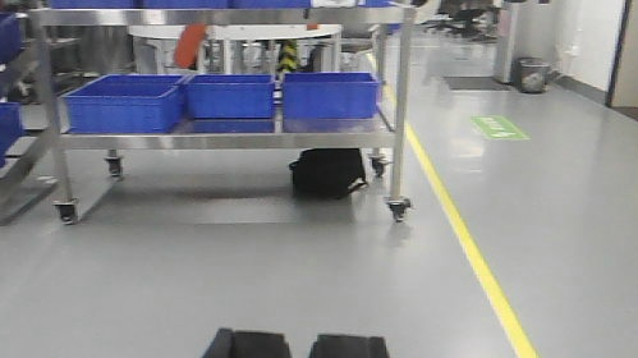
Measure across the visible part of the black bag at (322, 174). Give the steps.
True span ≈ 35.5 cm
Edge pixels: (292, 174), (366, 174)
Span in the image = 366 − 292 = 74 px
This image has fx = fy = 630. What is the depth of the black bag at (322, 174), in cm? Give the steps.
Distance from the camera = focal length × true span / span in the image = 630 × 35.5 / 74 = 302.2 cm
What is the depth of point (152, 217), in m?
2.775
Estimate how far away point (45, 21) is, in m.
2.482
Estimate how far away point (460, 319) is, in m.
1.930
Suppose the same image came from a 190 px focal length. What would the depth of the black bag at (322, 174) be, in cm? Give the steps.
Distance from the camera = focal length × true span / span in the image = 190 × 35.5 / 74 = 91.1 cm
